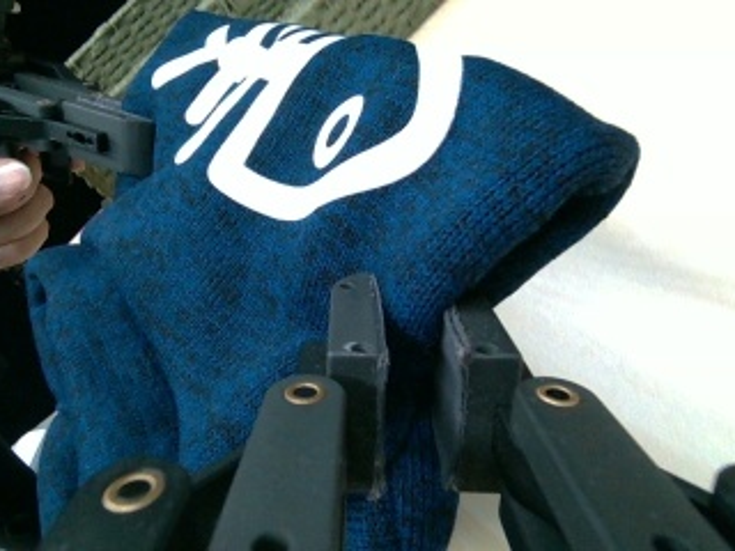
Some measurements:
Input: For this image, determine the depth of the fabric seen at (405, 379).
(A) 9.5 cm (B) 77.2 cm (C) 19.1 cm (D) 38.4 cm
Output: A
Input: how much further is point (90, 125) than point (430, 145) from the cam
(A) 23.0 cm (B) 50.4 cm (C) 10.5 cm (D) 110.5 cm
Output: C
Input: distance camera point (210, 175)
(A) 16.5 cm (B) 24.8 cm
Output: A
Input: How far back from the lens is point (272, 409)?
(A) 3.0 cm (B) 6.3 cm
Output: B
Input: Point (593, 79) closer than 66 cm to the lens?
(A) Yes (B) No
Output: A
Input: How far would I have to move to get from the fabric seen at (405, 379) to point (191, 164) in a straight line?
(A) 2.7 cm (B) 5.7 cm (C) 12.1 cm (D) 25.9 cm
Output: C
Input: Can you tell how far point (33, 148) is from the camera?
(A) 20.9 cm (B) 10.7 cm
Output: A
